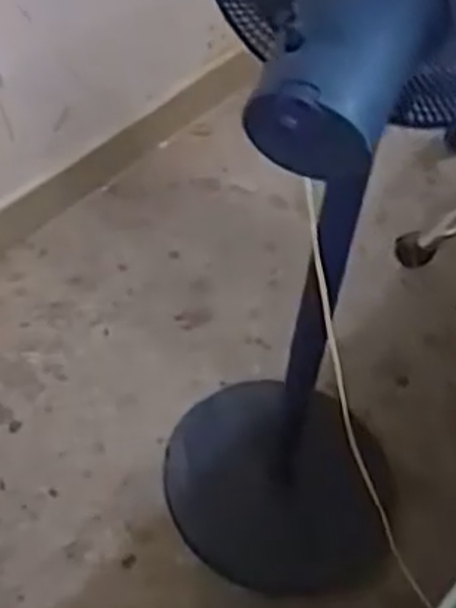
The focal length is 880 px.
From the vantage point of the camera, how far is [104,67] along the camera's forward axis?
4.868 feet

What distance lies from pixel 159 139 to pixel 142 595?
3.037 feet

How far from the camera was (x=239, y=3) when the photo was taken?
77.4cm

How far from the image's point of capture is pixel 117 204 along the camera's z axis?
168.8 cm

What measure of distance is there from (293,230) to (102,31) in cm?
49.5

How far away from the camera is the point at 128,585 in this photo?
1.202 meters

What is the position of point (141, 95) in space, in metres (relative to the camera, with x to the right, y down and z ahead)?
(-0.157, -0.379, 1.574)

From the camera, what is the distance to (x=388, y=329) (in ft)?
5.009

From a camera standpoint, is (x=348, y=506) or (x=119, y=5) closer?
(x=348, y=506)

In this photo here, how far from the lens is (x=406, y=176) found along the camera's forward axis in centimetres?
170.9

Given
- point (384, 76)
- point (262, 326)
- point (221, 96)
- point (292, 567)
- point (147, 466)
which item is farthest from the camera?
point (221, 96)

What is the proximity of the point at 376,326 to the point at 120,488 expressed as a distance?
53.4cm

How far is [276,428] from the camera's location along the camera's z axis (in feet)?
4.376

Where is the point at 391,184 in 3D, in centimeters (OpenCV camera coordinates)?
(30.4, -22.5, 166.3)

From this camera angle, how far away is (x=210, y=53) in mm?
1803

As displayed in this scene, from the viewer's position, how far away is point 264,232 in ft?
5.363

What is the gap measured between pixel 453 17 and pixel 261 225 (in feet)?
3.253

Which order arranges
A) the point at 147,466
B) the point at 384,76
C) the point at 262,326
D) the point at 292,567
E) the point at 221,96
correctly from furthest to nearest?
the point at 221,96, the point at 262,326, the point at 147,466, the point at 292,567, the point at 384,76

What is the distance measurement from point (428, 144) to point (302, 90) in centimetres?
123.8

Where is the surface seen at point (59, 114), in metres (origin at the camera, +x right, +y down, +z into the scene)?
(-0.290, -0.327, 1.490)

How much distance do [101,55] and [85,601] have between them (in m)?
0.867

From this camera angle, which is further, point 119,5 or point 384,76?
point 119,5

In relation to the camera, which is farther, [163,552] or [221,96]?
[221,96]
